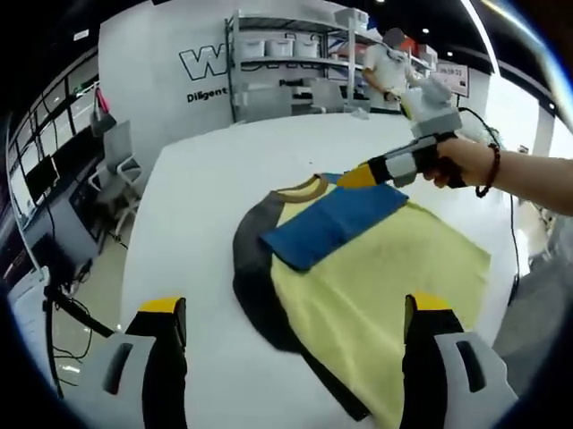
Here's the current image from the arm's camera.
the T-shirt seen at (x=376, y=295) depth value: 21 centimeters
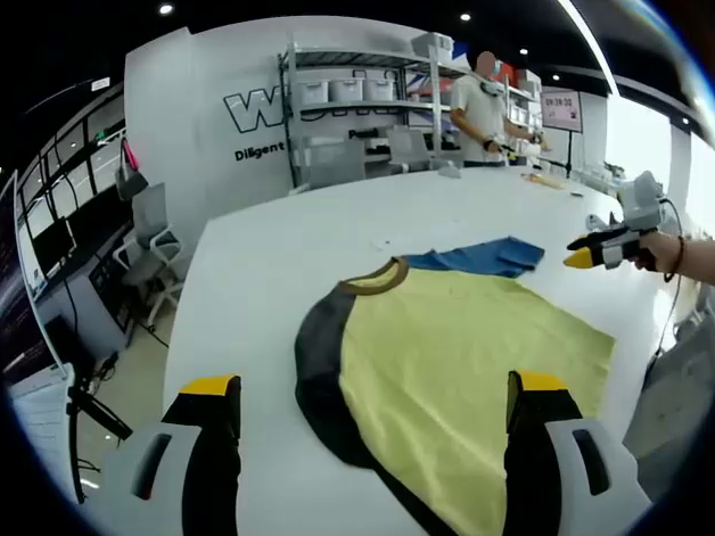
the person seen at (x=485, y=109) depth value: 119 centimeters
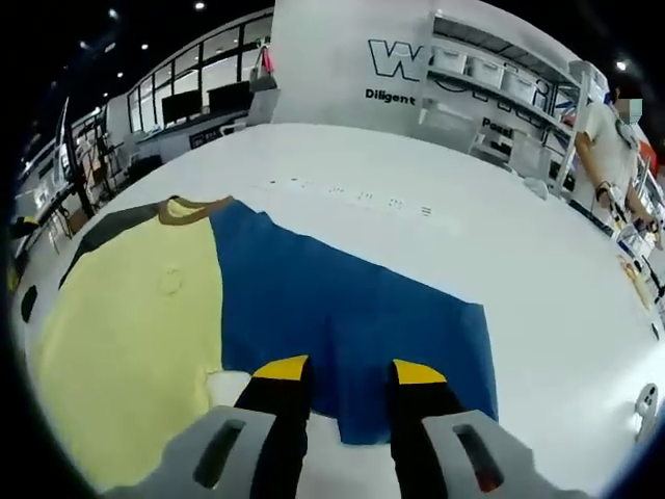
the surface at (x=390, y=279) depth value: 18 centimeters
